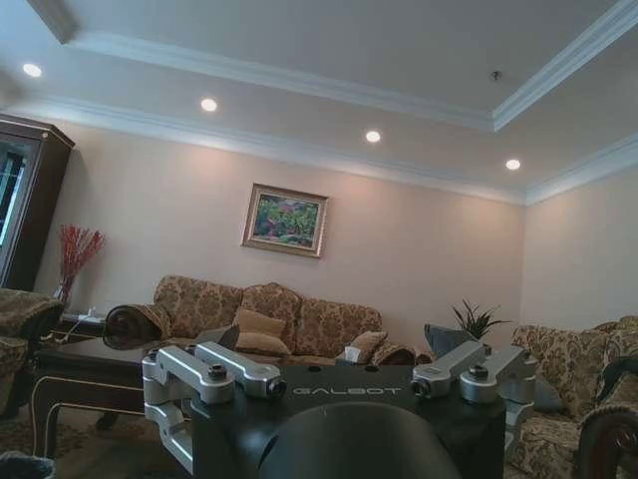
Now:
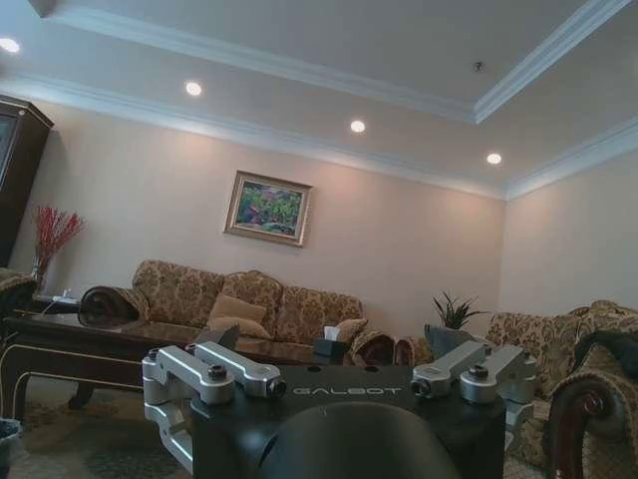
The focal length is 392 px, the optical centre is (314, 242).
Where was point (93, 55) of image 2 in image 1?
[111, 77]
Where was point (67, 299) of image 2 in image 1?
[92, 318]
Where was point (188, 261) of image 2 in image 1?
[208, 275]
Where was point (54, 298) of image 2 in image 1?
[79, 317]
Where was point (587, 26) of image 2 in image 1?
[610, 34]
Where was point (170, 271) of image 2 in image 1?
[190, 286]
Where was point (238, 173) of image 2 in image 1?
[255, 186]
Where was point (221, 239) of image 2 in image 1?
[239, 253]
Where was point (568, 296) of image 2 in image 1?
[594, 306]
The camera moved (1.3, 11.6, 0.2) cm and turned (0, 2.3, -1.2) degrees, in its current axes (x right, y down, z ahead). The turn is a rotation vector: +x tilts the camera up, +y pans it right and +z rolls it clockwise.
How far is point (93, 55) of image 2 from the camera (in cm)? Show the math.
Match in image 1: (111, 77)
Lens distortion: small
Without the rotation = (111, 77) rotated by (0, -2.3, 1.2) degrees = (94, 69)
Parallax in y = 69 - 55 = 14 px
Pixels from centre = 69 - 242 = -173 px
Depth = (focal length * move down - pixels from centre * move ahead) / parallax = (392 * 11.6 - (-173) * 0.2) / 14 = (4547.2 - (-34.6)) / 14 = 4581.8 / 14 = 327.3 cm
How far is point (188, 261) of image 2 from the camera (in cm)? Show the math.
Match in image 1: (208, 275)
Lens distortion: small
Without the rotation = (208, 275) rotated by (0, -2.3, 1.2) degrees = (190, 273)
Parallax in y = 273 - 261 = 12 px
Pixels from centre = 273 - 242 = 31 px
Depth = (focal length * move down - pixels from centre * move ahead) / parallax = (392 * 11.6 - 31 * 0.2) / 12 = (4547.2 - 6.2) / 12 = 4541 / 12 = 378.4 cm
